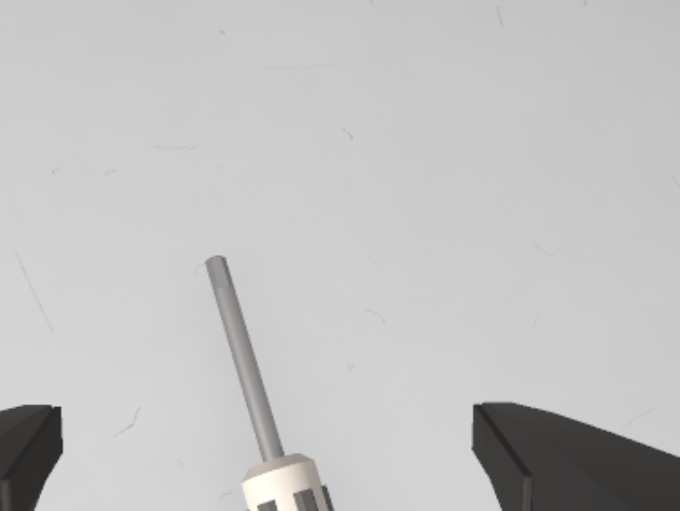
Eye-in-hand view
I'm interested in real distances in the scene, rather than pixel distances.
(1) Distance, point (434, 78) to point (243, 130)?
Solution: Approximately 2.7 in.
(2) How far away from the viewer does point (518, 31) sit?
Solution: Approximately 12.1 in.
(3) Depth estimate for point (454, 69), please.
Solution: Approximately 11.7 in.
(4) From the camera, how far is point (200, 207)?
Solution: Approximately 10.5 in.
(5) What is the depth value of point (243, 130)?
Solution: Approximately 11.0 in.
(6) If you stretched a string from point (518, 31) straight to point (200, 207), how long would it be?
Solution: Approximately 5.1 in.
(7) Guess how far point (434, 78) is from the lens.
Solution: Approximately 11.6 in.
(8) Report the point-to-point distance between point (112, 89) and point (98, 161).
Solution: Approximately 1.0 in.
